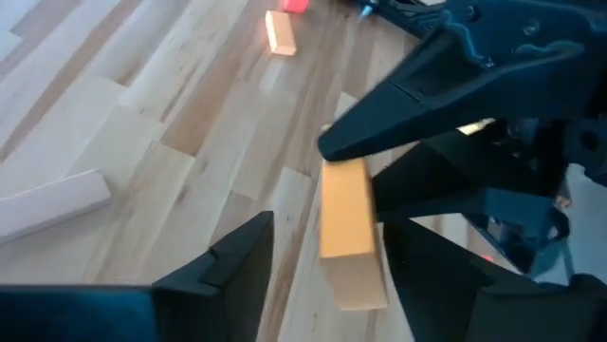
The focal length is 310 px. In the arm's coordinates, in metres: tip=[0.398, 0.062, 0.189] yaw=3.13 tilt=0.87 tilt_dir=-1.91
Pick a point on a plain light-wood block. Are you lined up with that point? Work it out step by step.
Plain light-wood block: at (47, 204)
Going straight down, the gripper lands at: (334, 227)
Gap right in the picture ~ -0.163 m
Gap up in the picture ~ 0.057 m
Picture right, in the arm's axes = (cos(yaw), sin(yaw)) = (cos(3.13), sin(3.13)) = (-1.000, 0.012)
Picture up, in the arm's axes = (-sin(yaw), cos(yaw)) = (-0.012, -1.000)
Move = gap right * picture right + gap up * picture up = -0.163 * (-1.000, 0.012) + 0.057 * (-0.012, -1.000) = (0.162, -0.059) m
Goal = tip + move = (0.398, 0.062) + (0.162, -0.059) = (0.560, 0.003) m
Length of the move = sqrt(0.162**2 + (-0.059)**2) = 0.172 m
Lined up (within 0.02 m)? 0.172 >= 0.02, so no
